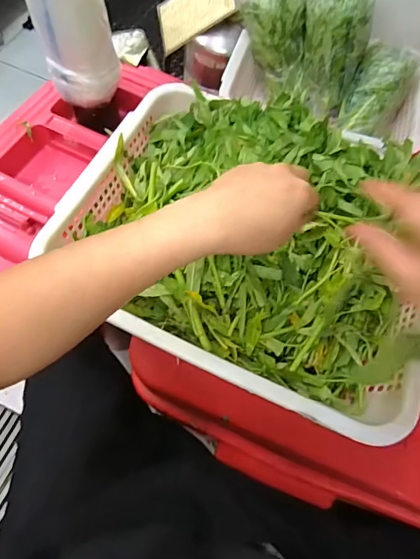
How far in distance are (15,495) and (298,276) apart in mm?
408

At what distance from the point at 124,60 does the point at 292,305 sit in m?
0.890

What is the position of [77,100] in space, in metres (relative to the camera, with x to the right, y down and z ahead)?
(-0.188, -0.256, 0.540)

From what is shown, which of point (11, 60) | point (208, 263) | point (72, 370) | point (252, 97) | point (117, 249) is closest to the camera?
point (117, 249)

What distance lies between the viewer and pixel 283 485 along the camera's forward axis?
56.9 centimetres

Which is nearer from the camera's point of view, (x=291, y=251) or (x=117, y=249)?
(x=117, y=249)

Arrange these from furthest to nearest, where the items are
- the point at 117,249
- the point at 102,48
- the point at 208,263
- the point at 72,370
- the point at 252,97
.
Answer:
the point at 252,97 > the point at 72,370 > the point at 102,48 > the point at 208,263 > the point at 117,249

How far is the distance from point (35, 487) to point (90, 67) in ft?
1.680

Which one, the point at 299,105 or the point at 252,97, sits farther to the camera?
the point at 252,97

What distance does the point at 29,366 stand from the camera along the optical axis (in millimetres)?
259

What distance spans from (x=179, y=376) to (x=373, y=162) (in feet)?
1.162

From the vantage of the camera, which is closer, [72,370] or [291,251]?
[291,251]

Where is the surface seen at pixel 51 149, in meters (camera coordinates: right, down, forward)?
(-0.252, -0.207, 0.610)

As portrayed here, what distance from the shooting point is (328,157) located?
0.477 m

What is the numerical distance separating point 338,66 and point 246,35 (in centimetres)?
16.1

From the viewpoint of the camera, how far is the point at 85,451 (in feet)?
1.589

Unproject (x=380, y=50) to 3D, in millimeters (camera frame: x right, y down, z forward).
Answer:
(270, -363, 593)

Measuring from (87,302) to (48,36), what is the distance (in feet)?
1.323

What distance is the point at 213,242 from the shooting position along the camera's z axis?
0.271 m

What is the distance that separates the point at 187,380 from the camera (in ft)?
1.658

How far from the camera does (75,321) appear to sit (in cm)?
25.8

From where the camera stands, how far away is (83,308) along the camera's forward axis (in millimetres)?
257

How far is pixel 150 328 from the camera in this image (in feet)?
1.349
